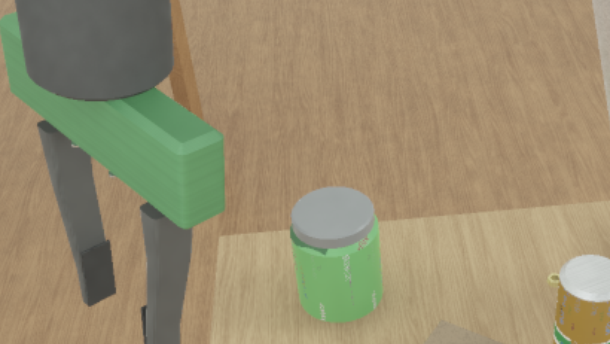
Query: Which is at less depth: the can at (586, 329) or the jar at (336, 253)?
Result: The can.
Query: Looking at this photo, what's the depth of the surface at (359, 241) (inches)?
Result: 32.0 inches.
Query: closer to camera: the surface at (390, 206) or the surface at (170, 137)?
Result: The surface at (170, 137).
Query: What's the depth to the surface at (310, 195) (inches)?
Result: 33.4 inches.
